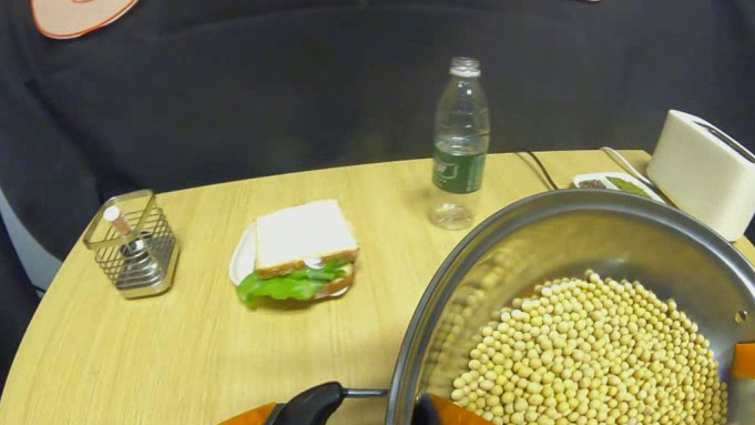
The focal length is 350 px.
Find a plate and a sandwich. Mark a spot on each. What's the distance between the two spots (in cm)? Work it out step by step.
Plate: at (244, 256), depth ≈ 40.5 cm
Sandwich: at (304, 270), depth ≈ 33.4 cm
Offset in the image plane ≈ 8.1 cm
Depth offset = 40.5 − 33.4 = 7.1 cm
Total distance = √(offset in the image plane² + depth offset²) = √(8.1² + 7.1²) = 10.8 cm
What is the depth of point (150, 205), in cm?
34.6
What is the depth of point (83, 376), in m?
0.263
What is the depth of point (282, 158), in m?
0.588
